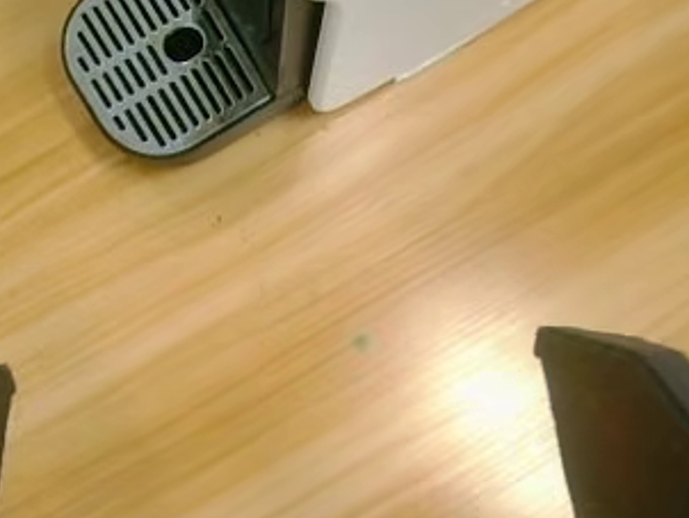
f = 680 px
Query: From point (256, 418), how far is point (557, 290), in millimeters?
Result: 166
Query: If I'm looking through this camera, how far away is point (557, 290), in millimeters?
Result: 361
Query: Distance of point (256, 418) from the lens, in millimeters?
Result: 325
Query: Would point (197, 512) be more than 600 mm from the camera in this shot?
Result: No.
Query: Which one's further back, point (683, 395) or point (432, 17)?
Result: point (432, 17)
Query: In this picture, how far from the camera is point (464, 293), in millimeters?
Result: 354
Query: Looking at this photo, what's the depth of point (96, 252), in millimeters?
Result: 331
